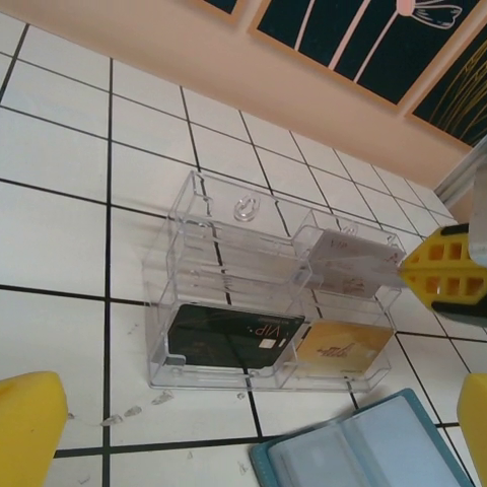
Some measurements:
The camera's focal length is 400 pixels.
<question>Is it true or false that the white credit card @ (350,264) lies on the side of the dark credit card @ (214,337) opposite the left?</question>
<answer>True.</answer>
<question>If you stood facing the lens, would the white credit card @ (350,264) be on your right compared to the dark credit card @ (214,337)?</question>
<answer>No.</answer>
